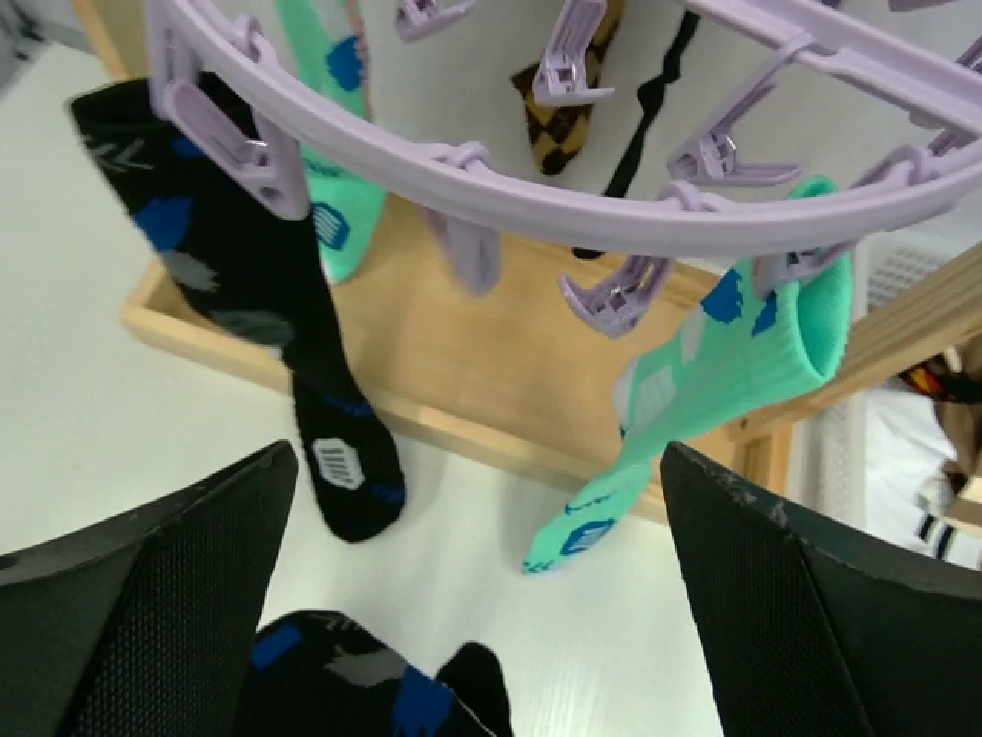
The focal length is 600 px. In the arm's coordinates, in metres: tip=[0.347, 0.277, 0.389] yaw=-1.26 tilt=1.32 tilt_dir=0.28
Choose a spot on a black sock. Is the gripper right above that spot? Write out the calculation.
Black sock: pixel (295, 694)
Where the gripper would land: (423, 597)
Gap right in the picture ~ -0.057 m
Gap up in the picture ~ -0.059 m
Picture right, in the arm's axes = (cos(yaw), sin(yaw)) = (cos(-1.26), sin(-1.26)) = (0.306, -0.952)
Picture up, in the arm's axes = (-sin(yaw), cos(yaw)) = (0.952, 0.306)
Move = gap right * picture right + gap up * picture up = -0.057 * (0.306, -0.952) + (-0.059) * (0.952, 0.306) = (-0.074, 0.036) m
Goal = tip + move = (0.347, 0.277) + (-0.074, 0.036) = (0.273, 0.313) m
Distance to move = sqrt((-0.074)**2 + 0.036**2) = 0.082 m
Lined up (within 0.02 m)? 0.082 >= 0.02, so no
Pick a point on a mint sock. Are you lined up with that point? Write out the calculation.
Mint sock: pixel (349, 200)
Where the gripper would land: (423, 597)
Gap right in the picture ~ -0.083 m
Gap up in the picture ~ 0.319 m
Picture right, in the arm's axes = (cos(yaw), sin(yaw)) = (cos(-1.26), sin(-1.26)) = (0.306, -0.952)
Picture up, in the arm's axes = (-sin(yaw), cos(yaw)) = (0.952, 0.306)
Move = gap right * picture right + gap up * picture up = -0.083 * (0.306, -0.952) + 0.319 * (0.952, 0.306) = (0.278, 0.177) m
Goal = tip + move = (0.347, 0.277) + (0.278, 0.177) = (0.625, 0.454) m
Distance to move = sqrt(0.278**2 + 0.177**2) = 0.330 m
Lined up (within 0.02 m)? 0.330 >= 0.02, so no
